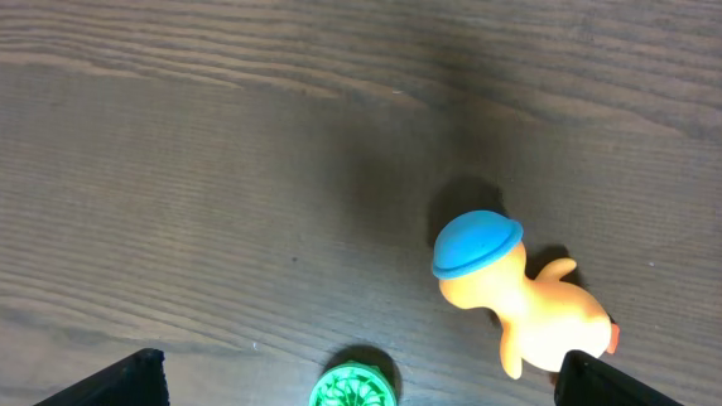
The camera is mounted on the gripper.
**Question:** Please, the length of the blue cap? Give it in meters.
**Answer:** Around 0.047 m.

